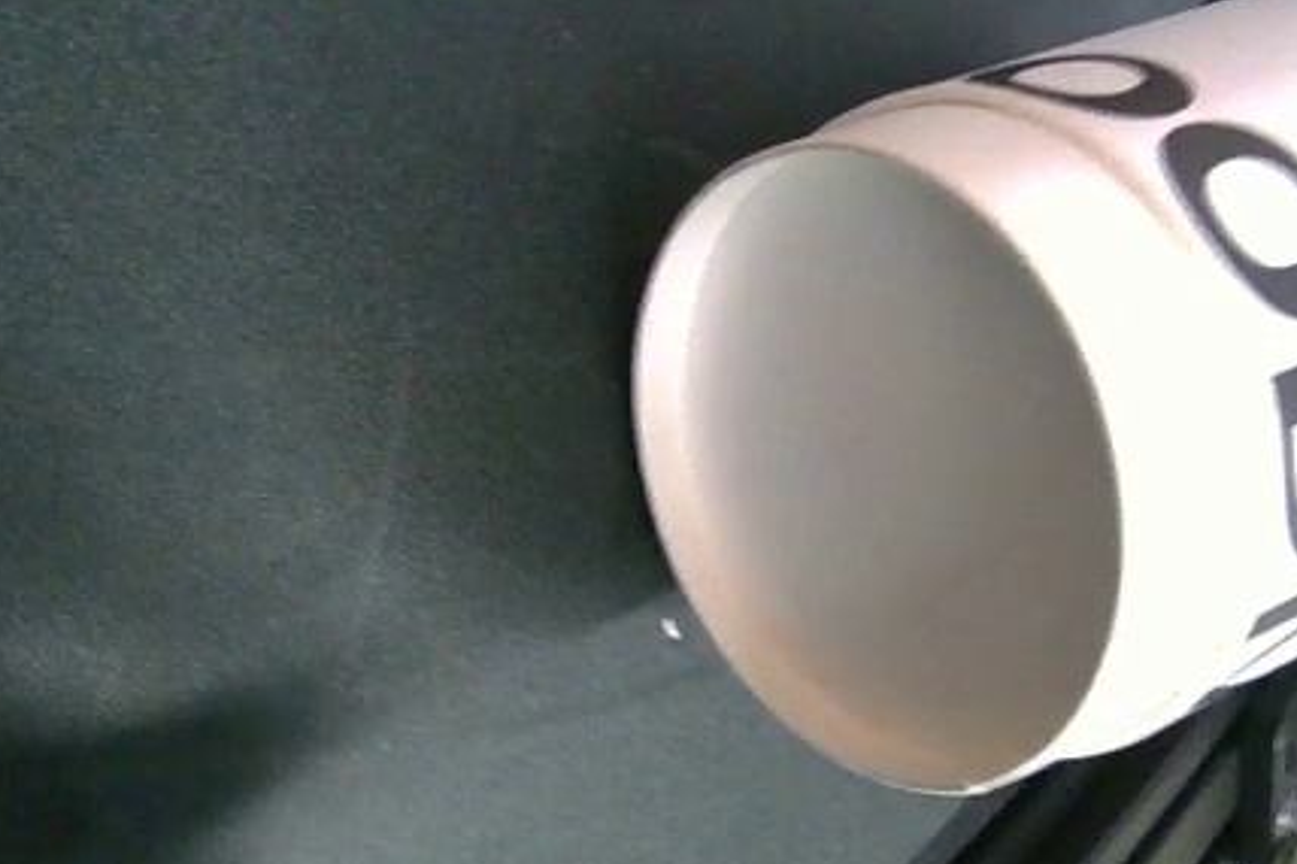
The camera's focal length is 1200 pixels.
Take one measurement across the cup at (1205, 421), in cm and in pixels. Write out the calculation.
Real size ≈ 5.9 cm
Endpoints: (1083, 43), (1284, 666)
Size in the image = √((1284 - 1083)² + (666 - 43)²) = 655 px
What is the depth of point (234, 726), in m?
0.103
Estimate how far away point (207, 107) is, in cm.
9.3
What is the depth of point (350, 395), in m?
0.106
